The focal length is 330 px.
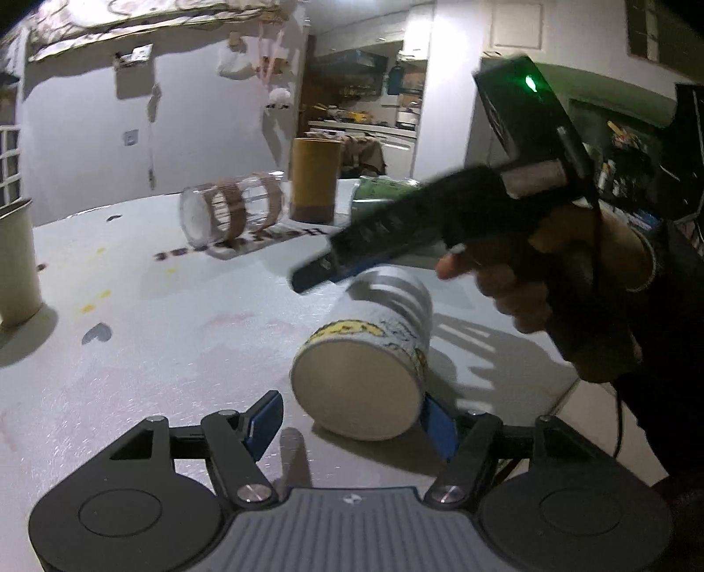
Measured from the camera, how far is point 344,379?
0.135 meters

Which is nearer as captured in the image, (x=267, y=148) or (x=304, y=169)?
(x=304, y=169)

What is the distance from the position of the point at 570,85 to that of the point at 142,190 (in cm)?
223.3

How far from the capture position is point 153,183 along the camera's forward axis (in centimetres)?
101.6

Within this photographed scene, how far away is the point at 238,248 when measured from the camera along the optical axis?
1.204ft

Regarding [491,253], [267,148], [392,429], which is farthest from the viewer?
[267,148]

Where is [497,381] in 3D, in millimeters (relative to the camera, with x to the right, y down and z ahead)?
(106, 44, 220)

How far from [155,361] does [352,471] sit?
0.491 feet

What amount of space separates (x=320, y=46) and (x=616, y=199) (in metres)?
3.229

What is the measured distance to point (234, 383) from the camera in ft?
0.630

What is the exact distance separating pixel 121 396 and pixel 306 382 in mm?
128

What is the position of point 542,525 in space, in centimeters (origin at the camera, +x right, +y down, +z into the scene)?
(3.6, 3.9, 4.6)

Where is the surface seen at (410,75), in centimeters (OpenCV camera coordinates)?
(48.4, -199.1, 208.1)

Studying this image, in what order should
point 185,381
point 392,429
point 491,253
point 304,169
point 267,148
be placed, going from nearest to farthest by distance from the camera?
1. point 392,429
2. point 491,253
3. point 185,381
4. point 304,169
5. point 267,148

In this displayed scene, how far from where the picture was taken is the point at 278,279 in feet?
1.020

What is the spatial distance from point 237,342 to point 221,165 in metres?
1.195

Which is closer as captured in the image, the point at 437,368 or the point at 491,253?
the point at 491,253

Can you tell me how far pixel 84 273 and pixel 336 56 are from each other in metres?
3.395

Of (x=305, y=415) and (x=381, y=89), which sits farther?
(x=381, y=89)

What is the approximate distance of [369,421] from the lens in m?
0.142

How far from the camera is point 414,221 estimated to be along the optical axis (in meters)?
0.136

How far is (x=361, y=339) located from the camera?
12.6 centimetres

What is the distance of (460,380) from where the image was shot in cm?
21.8
